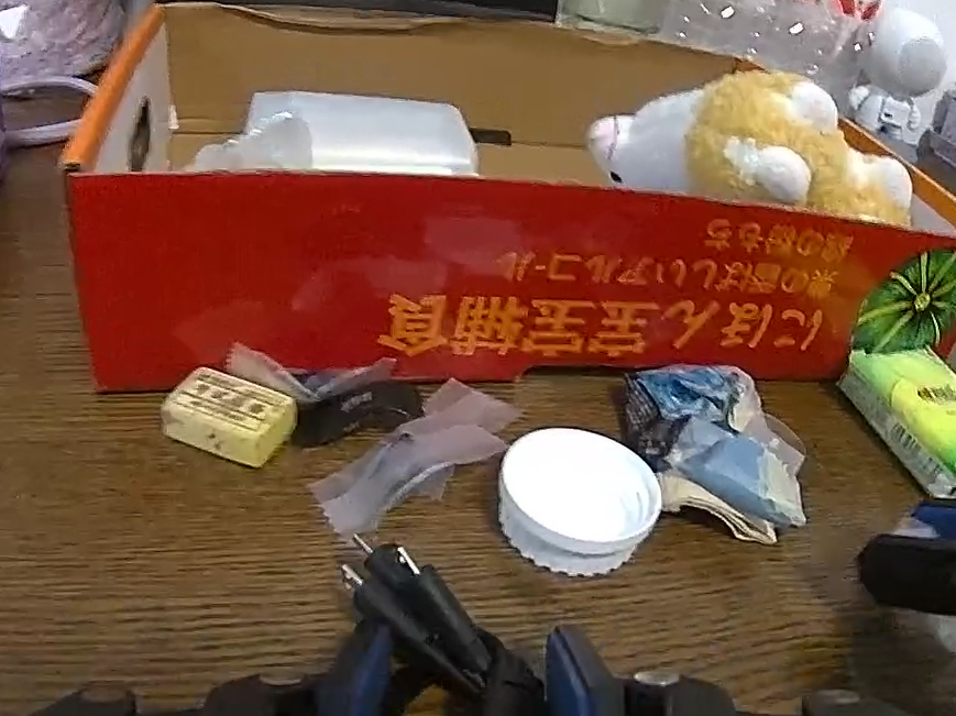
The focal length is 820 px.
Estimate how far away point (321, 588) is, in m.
0.19
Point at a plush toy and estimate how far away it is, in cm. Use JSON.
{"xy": [761, 141], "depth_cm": 27.2}
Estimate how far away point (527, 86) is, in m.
0.42
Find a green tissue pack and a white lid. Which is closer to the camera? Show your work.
Green tissue pack: at (932, 418), depth ≈ 25.5 cm
White lid: at (580, 502), depth ≈ 20.4 cm
Depths: 20.4 < 25.5
Answer: white lid
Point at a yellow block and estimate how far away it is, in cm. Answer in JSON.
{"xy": [229, 418], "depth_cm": 21.2}
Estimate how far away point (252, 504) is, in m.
0.21
